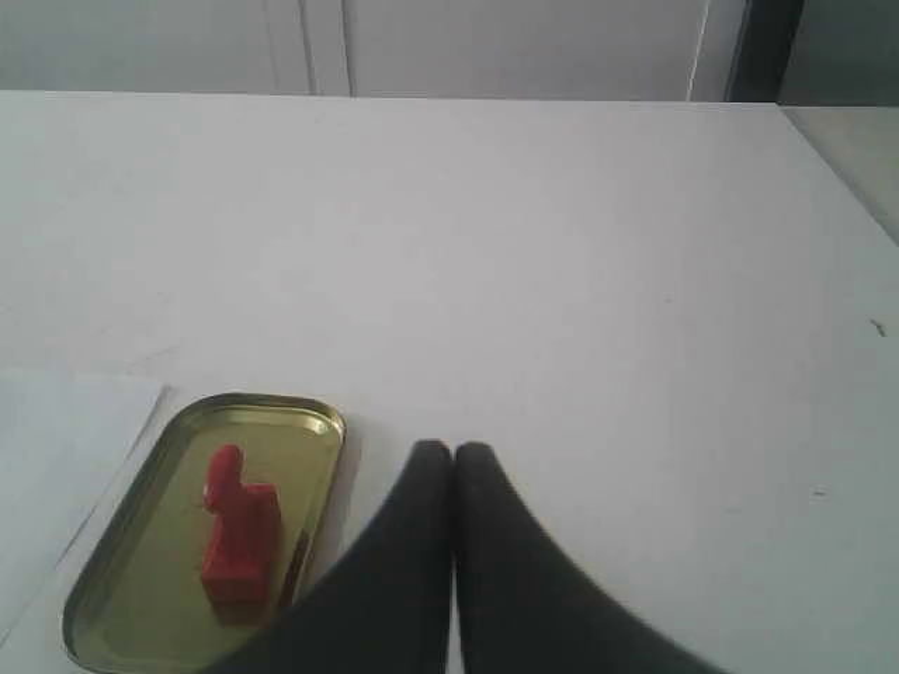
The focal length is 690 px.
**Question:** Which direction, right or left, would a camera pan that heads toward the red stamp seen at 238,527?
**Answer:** left

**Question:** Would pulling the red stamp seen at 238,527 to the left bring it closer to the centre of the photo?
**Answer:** no

